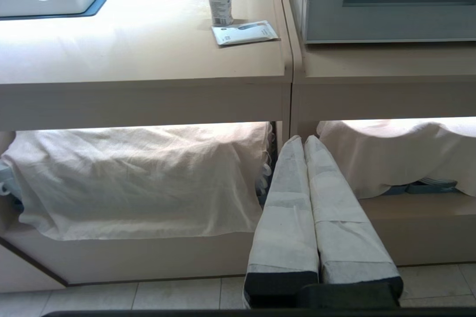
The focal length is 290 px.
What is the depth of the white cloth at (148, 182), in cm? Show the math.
Physical size ≈ 65.5 cm
Endpoints: (20, 187), (256, 178)
Size in the image = sqrt((256 - 20)^2 + (187 - 178)^2) = 236 px
Distance from the camera = focal length * physical size / size in the image = 290 * 65.5 / 236 = 80.5 cm
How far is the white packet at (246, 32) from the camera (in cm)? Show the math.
Physical size ≈ 12.0 cm
Endpoints: (215, 36), (273, 29)
Size in the image = sqrt((273 - 215)^2 + (36 - 29)^2) = 58 px
Distance from the camera = focal length * physical size / size in the image = 290 * 12.0 / 58 = 60.0 cm
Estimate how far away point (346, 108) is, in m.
0.54
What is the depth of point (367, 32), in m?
0.53
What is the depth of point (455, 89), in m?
0.52
